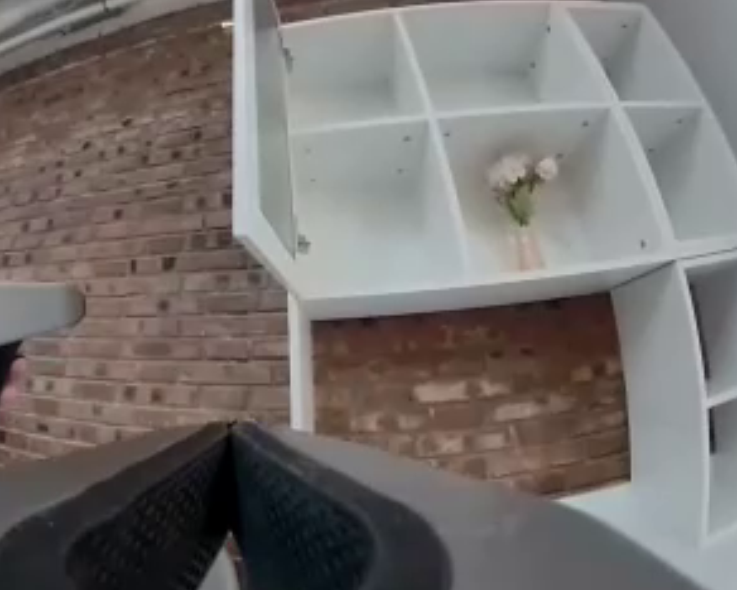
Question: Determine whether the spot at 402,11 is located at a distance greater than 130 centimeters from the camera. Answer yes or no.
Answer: no

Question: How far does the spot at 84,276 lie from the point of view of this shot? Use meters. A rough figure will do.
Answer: 0.91 meters

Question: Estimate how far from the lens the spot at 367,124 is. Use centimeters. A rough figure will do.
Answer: 70 centimeters

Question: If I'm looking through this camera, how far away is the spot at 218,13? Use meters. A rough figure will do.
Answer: 1.15 meters

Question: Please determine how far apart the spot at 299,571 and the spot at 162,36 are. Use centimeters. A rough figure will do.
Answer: 166 centimeters

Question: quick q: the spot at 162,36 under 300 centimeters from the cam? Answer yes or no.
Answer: yes

